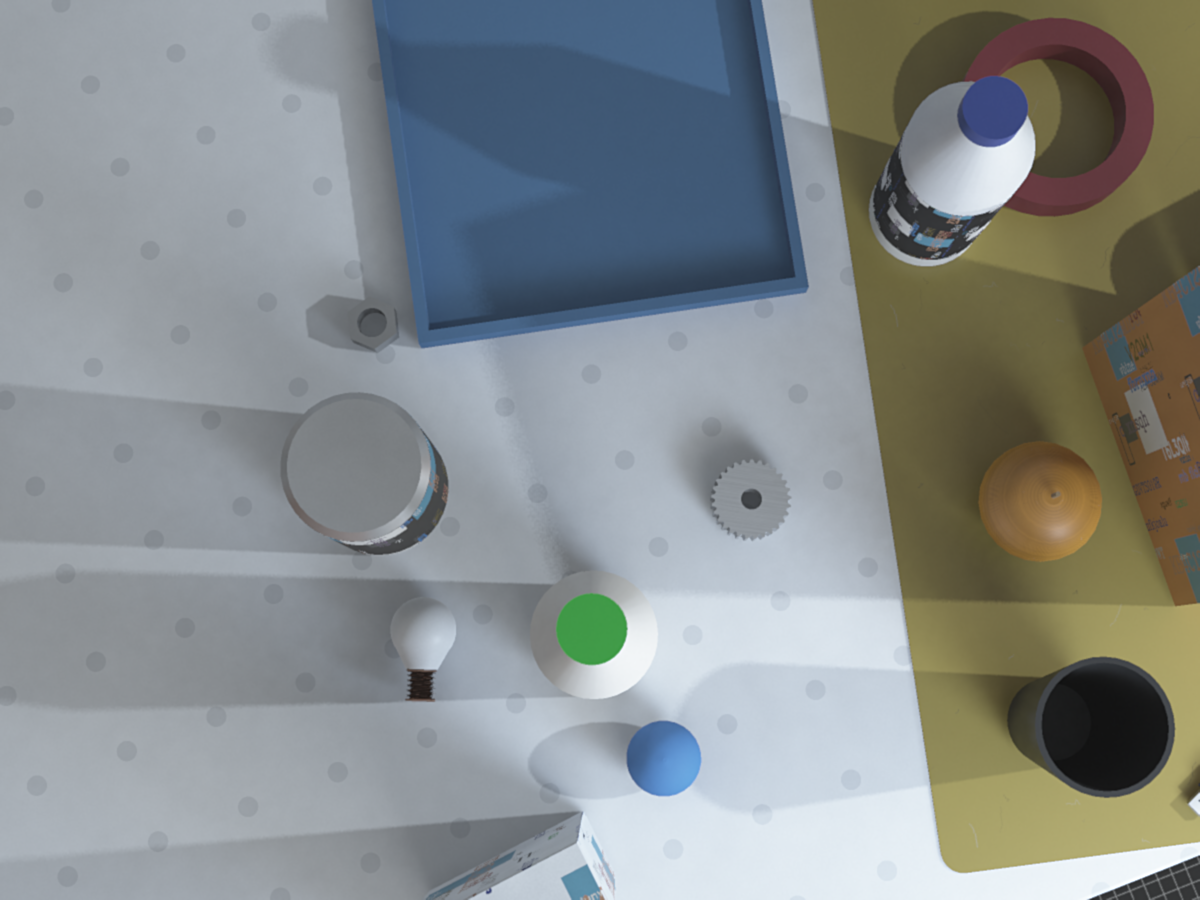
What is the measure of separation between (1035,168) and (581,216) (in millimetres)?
256

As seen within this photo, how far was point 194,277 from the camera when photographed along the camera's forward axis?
1013mm

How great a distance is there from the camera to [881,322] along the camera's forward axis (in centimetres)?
100.6

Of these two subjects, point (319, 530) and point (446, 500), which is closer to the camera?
point (319, 530)

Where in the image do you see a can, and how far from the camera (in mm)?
(364, 474), 887 mm

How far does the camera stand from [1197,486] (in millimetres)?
893

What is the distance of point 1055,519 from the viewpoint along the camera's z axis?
93.5cm

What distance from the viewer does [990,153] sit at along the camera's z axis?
0.851m

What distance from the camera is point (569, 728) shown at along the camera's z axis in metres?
0.980

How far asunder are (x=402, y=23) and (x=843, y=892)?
539 millimetres

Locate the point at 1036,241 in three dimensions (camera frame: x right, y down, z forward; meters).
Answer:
(0.243, -0.116, 1.012)

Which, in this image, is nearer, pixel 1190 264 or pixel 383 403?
pixel 383 403

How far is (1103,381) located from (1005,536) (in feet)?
0.357

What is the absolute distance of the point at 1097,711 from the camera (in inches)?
37.90

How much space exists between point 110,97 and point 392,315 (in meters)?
0.208

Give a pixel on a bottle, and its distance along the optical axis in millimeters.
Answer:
(593,634), 757 millimeters

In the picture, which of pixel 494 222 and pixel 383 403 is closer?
pixel 383 403

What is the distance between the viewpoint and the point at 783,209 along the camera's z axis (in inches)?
39.54

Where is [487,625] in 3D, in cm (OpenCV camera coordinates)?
(-6.1, 9.6, 98.7)
